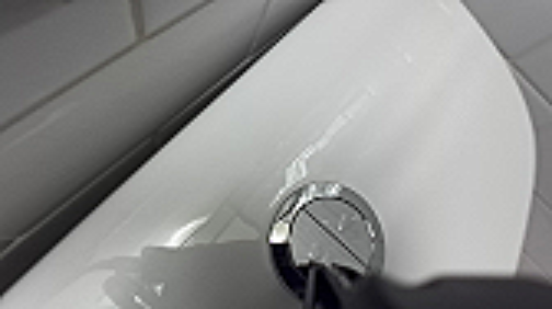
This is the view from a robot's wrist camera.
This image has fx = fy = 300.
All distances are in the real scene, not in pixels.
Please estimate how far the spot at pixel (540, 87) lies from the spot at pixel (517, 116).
3.5 in.
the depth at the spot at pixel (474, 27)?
9.4 in.
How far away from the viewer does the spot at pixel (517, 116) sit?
8.9 in.
